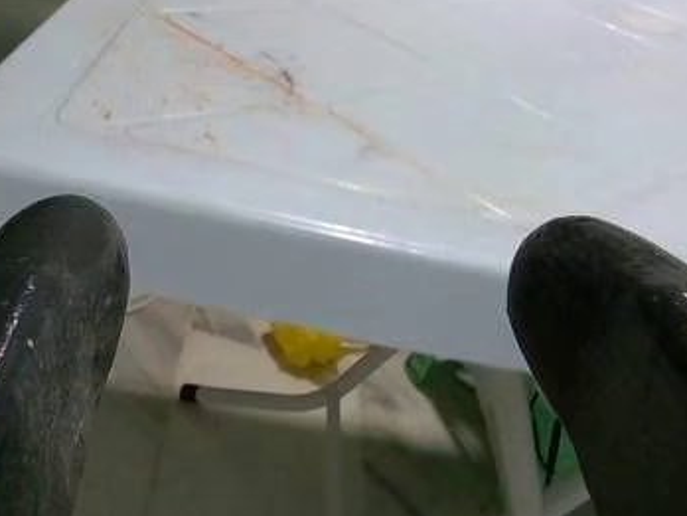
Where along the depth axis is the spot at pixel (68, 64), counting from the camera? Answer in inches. Approximately 12.8 inches
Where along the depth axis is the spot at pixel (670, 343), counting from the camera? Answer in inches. Approximately 3.0 inches
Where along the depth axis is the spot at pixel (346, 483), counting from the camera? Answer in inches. Approximately 44.1 inches
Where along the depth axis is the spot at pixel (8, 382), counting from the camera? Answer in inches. Approximately 2.5 inches
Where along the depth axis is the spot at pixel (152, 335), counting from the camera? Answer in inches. Approximately 48.8 inches
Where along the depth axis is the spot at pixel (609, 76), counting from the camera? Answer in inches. Approximately 19.3 inches
